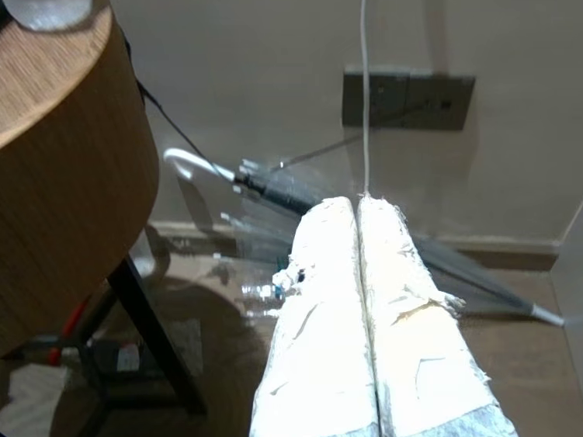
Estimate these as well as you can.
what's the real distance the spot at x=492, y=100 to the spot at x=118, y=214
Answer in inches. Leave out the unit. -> 20.7
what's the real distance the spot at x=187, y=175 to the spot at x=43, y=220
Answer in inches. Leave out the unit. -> 19.0
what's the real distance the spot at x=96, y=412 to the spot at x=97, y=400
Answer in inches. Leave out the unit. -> 1.6
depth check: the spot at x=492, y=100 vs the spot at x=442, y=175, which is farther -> spot at x=442, y=175
